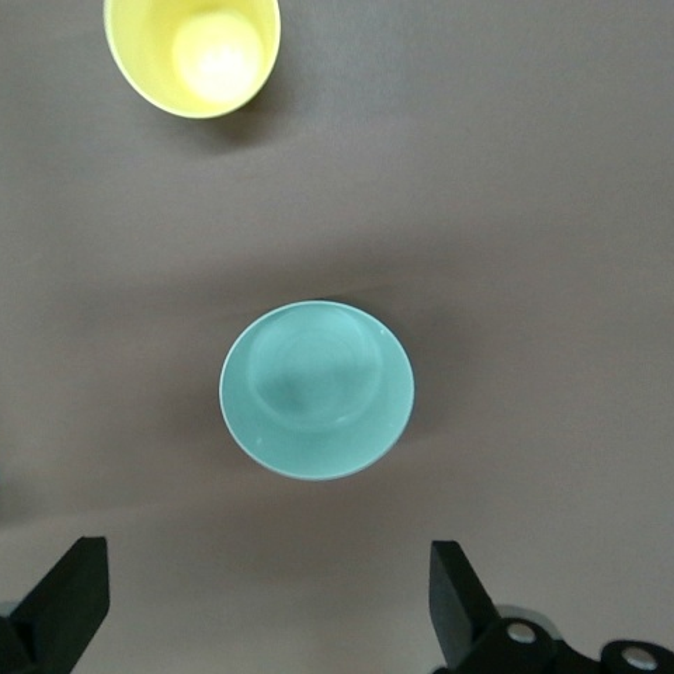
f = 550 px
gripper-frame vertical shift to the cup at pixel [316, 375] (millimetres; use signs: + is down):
-21
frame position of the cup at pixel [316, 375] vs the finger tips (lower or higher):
higher
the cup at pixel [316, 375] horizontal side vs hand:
right
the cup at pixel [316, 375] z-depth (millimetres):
380
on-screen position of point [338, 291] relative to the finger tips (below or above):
above
